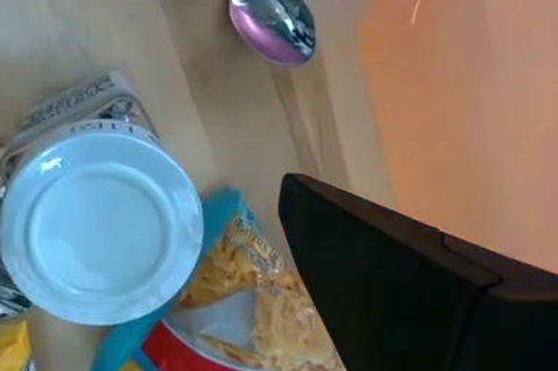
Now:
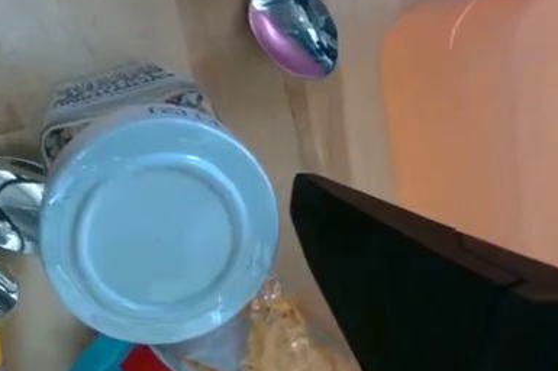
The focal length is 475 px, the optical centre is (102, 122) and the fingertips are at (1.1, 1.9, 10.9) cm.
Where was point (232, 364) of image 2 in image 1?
[243, 336]
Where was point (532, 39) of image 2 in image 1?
[488, 13]
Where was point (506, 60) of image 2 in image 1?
[465, 33]
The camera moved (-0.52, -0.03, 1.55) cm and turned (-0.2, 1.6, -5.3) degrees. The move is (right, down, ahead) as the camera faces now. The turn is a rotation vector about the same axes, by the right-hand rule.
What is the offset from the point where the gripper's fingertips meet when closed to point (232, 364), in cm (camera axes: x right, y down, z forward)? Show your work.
Match in image 1: (243, 336)
Lens distortion: small
With the camera's turn undone = (243, 336) rotated by (0.2, -1.6, 5.3) degrees = (208, 344)
Parallax in x = 208 - 232 = -24 px
Pixels from centre = 208 - 102 = 106 px
Depth = (focal length * move right - pixels from centre * move ahead) / parallax = (475 * (-0.52) - 106 * 1.55) / (-24) = (-247 - 164.3) / (-24) = -411.3 / (-24) = 17.1 cm
Right of the camera = (x - centre x) * depth / focal length = (232 - 102) * 17.1 / 475 = 4.7 cm
Down from the camera = (y - centre y) * depth / focal length = (364 - 122) * 17.1 / 475 = 8.7 cm
From the fingertips = (right, down, depth) - fingertips = (4.7, 8.7, 17.1) - (1.1, 1.9, 10.9) = (3.6, 6.8, 6.2) cm
Between the fingers? no
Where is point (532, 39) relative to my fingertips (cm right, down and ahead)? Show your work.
Match in image 1: (488, 13)
Lens distortion: small
With the camera's turn undone = (488, 13) rotated by (0.2, -1.6, 5.3) degrees = (475, 48)
Parallax in x = 475 - 532 = -57 px
Pixels from centre = 475 - 102 = 373 px
Depth = (focal length * move right - pixels from centre * move ahead) / parallax = (475 * (-0.52) - 373 * 1.55) / (-57) = (-247 - 578.15) / (-57) = -825.15 / (-57) = 14.5 cm
Right of the camera ~ 13.3 cm
Down from the camera ~ -2.5 cm
From the fingertips = (right, down, depth) - fingertips = (13.3, -2.5, 14.5) - (1.1, 1.9, 10.9) = (12.2, -4.4, 3.6) cm
Between the fingers? no
